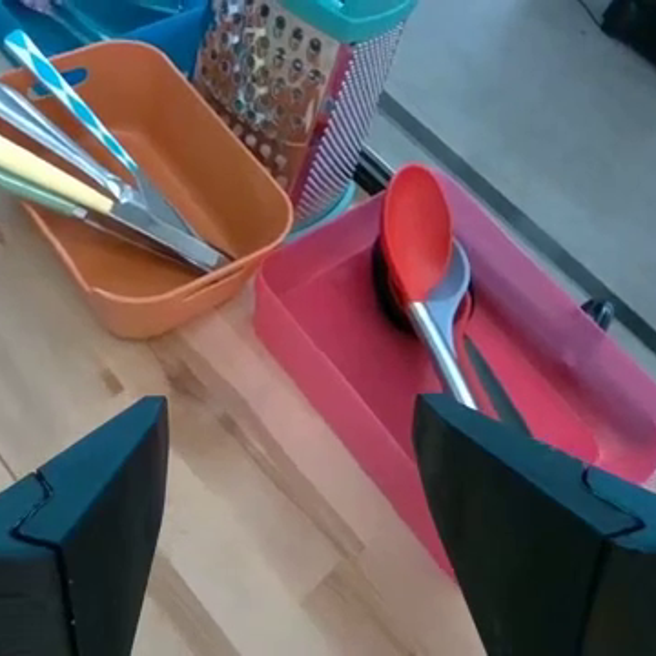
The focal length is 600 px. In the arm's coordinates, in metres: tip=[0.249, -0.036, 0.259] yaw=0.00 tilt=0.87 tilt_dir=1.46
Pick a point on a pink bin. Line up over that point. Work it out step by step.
Pink bin: at (600, 410)
Going straight down, the gripper lands at: (204, 580)
Offset right in the image ~ 0.286 m
Offset up in the image ~ 0.118 m
Image right, in the arm's axes = (cos(yaw), sin(yaw)) = (cos(0.00), sin(0.00)) = (1.000, 0.000)
Image up, in the arm's axes = (-sin(yaw), cos(yaw)) = (0.000, 1.000)
Move = offset right * image right + offset up * image up = 0.286 * (1.000, 0.000) + 0.118 * (0.000, 1.000) = (0.286, 0.118) m
Target = tip + move = (0.249, -0.036) + (0.286, 0.118) = (0.535, 0.082) m
Distance to move = sqrt(0.286**2 + 0.118**2) = 0.309 m
Lined up before the move (within 0.02 m)? 0.309 >= 0.02, so no
